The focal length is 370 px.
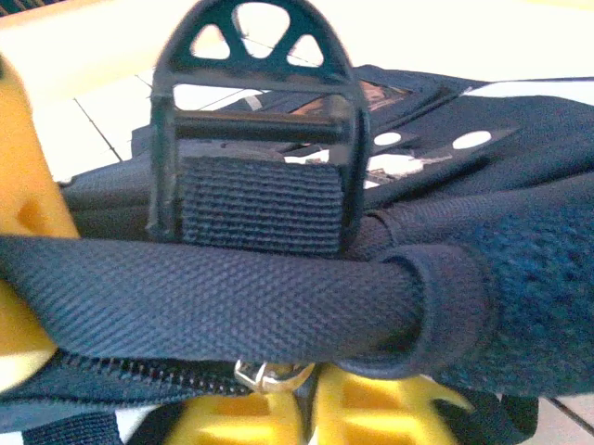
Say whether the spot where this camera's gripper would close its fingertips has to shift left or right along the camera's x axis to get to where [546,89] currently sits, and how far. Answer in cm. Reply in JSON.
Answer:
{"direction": "right", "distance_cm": 22.1}

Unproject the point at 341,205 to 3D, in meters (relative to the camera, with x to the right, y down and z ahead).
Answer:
(0.007, -0.003, 0.060)

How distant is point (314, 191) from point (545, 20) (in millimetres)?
370

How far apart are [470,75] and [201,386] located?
0.42 meters

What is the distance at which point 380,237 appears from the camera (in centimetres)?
6.9

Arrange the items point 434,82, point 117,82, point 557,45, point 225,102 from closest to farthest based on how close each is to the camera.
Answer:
1. point 557,45
2. point 434,82
3. point 225,102
4. point 117,82

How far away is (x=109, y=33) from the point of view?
0.60 metres

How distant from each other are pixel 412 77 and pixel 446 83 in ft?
0.14

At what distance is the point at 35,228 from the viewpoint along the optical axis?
0.172 ft

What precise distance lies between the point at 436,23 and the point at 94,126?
442 mm

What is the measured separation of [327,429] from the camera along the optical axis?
5.6cm

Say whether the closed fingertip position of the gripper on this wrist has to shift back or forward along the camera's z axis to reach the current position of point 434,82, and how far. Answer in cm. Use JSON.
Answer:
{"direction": "forward", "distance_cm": 29.6}

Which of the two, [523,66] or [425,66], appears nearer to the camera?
[523,66]

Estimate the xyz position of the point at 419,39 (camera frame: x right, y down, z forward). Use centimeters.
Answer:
(13.8, -21.2, 41.1)

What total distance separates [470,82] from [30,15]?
61.2 centimetres

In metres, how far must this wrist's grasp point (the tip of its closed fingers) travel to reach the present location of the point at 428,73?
0.40

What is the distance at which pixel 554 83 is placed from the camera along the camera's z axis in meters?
0.32

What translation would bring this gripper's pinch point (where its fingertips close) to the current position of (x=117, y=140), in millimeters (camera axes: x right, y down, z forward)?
(-224, -141, 358)

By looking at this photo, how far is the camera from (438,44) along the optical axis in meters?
0.40

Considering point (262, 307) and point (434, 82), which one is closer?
point (262, 307)

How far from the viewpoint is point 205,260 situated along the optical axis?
0.05 metres

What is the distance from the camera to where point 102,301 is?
1.79 inches

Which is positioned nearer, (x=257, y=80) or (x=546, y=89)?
(x=257, y=80)

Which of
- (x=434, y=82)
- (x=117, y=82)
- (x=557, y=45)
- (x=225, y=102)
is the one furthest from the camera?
(x=117, y=82)

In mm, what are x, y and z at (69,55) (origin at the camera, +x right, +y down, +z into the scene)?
(-364, -274, 580)

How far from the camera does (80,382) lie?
0.06 meters

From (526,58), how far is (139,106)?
470 mm
